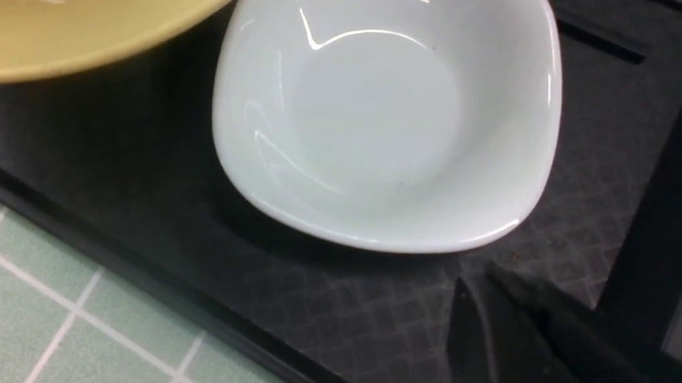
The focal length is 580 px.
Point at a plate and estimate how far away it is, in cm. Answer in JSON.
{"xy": [387, 89], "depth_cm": 24.1}
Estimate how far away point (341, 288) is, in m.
0.224
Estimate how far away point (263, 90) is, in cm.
23.0
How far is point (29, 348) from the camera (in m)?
0.222
